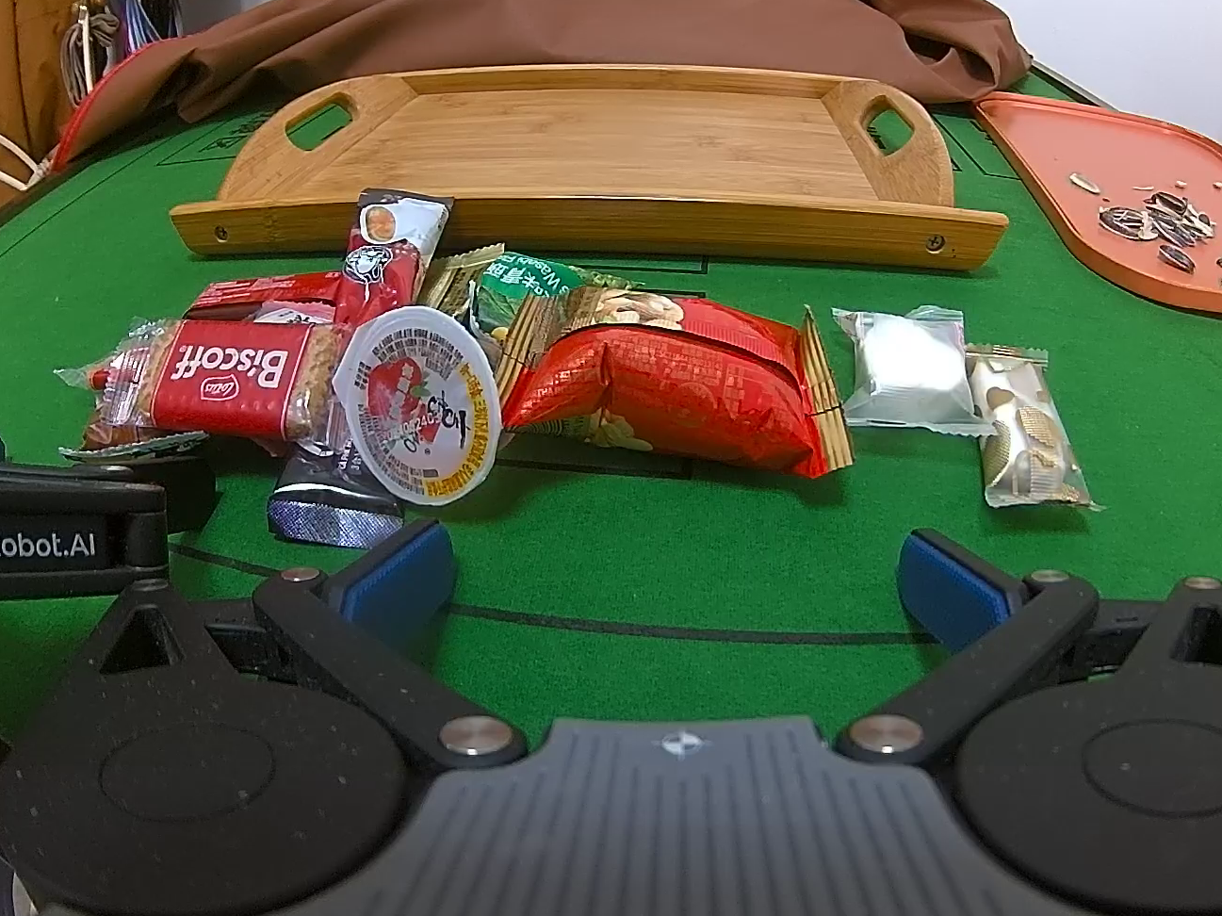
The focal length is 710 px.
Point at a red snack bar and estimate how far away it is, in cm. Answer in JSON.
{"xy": [600, 365], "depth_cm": 16.7}
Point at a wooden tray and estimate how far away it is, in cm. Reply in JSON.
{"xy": [548, 156], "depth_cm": 35.4}
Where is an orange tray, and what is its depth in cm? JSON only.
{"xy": [1050, 139], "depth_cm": 46.4}
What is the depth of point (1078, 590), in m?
0.082
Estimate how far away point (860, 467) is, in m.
0.187
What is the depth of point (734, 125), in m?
0.404
